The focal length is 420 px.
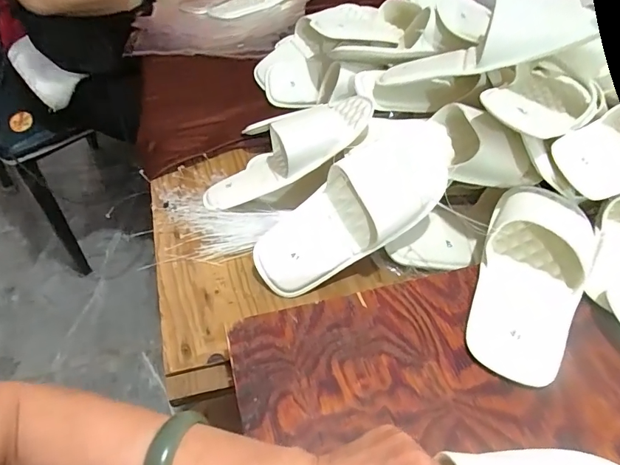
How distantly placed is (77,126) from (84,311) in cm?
50.2

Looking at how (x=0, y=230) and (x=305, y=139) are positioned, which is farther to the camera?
(x=0, y=230)

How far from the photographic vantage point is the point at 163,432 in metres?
0.271

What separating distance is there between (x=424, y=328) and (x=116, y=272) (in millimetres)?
1054

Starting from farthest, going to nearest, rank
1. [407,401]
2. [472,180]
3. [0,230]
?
1. [0,230]
2. [472,180]
3. [407,401]

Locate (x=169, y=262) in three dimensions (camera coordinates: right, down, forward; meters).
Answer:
(-0.158, 0.034, 0.475)

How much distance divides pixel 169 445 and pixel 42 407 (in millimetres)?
89

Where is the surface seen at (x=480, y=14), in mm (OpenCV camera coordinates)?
(222, -285, 551)

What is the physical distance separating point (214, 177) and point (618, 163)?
1.552 feet

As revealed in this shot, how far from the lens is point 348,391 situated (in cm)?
33.5

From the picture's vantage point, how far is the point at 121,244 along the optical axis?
4.080ft

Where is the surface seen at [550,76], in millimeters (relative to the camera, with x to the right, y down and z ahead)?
(321, -208, 562)

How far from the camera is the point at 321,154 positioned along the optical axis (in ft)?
1.577

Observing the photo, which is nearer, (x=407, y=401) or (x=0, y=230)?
(x=407, y=401)

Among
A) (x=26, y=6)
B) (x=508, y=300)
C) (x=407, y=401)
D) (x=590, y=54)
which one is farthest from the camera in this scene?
(x=26, y=6)

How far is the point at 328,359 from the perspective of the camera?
1.158 feet

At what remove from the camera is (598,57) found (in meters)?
0.553

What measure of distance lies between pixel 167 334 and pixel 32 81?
67.9 cm

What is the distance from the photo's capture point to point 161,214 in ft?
1.707

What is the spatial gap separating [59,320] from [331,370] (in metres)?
1.063

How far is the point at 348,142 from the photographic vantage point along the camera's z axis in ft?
1.579

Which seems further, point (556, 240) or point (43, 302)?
point (43, 302)

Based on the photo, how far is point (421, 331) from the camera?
1.237 feet
